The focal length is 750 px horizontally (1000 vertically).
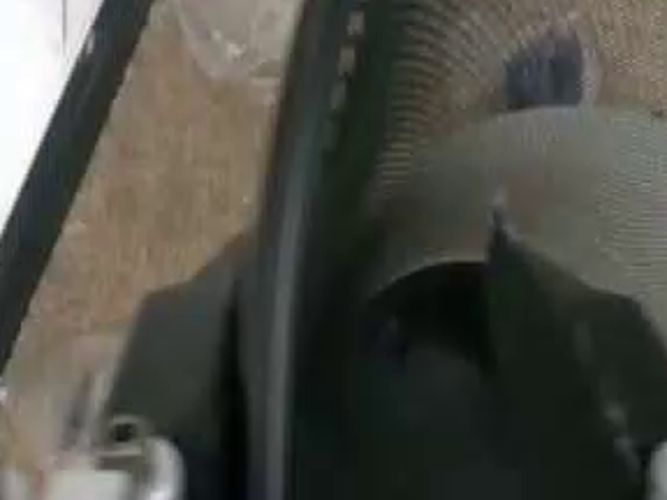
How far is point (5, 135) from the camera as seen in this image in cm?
35.4

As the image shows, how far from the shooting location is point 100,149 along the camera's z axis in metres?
0.451

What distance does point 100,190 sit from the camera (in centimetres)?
44.7

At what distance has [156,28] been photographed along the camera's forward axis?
0.467 metres

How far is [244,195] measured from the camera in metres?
0.460

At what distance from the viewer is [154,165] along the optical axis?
45.5 cm

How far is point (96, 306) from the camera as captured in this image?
436 mm

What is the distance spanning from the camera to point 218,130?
464mm

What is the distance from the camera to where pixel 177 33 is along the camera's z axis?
469 millimetres
